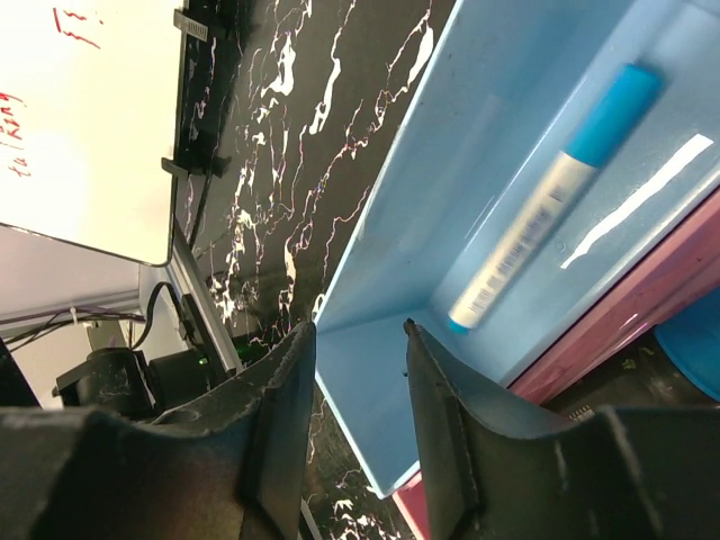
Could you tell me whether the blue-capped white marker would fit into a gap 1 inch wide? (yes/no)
Yes.

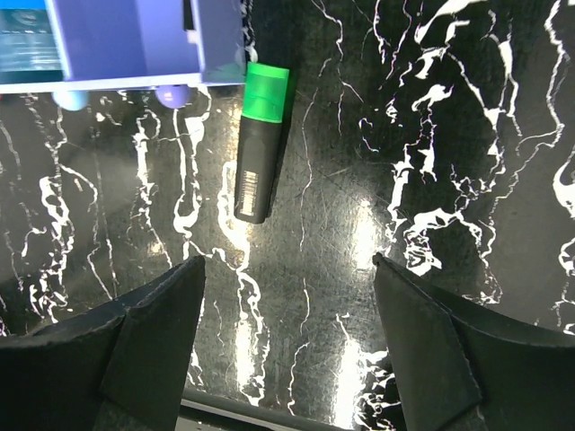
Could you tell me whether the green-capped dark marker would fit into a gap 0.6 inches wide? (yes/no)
No.

